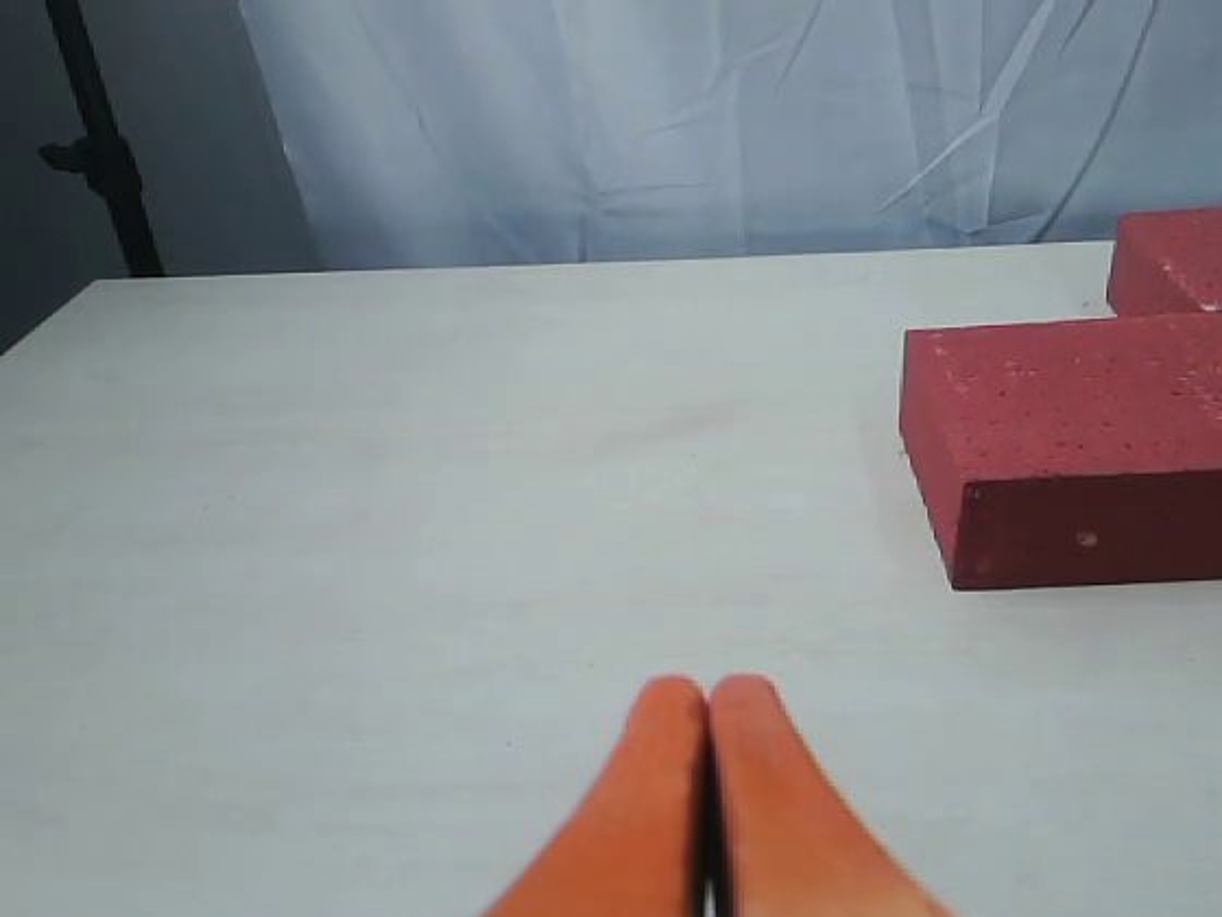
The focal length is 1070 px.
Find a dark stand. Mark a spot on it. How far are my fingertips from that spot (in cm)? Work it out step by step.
Where the fingertips would meet: at (710, 762), depth ≈ 12.0 cm
Dark stand: at (99, 129), depth ≈ 66.7 cm
Forward = object depth - fingertip depth = 66.7 - 12.0 = 54.7 cm
Right of the fingertips ≈ -36.8 cm
Down from the fingertips ≈ -24.5 cm
Distance = √(forward² + right² + down²) = √(54.7² + (-36.8)² + (-24.5)²) = 70.3 cm
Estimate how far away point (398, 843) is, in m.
0.319
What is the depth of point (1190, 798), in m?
0.318
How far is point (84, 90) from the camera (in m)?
0.654
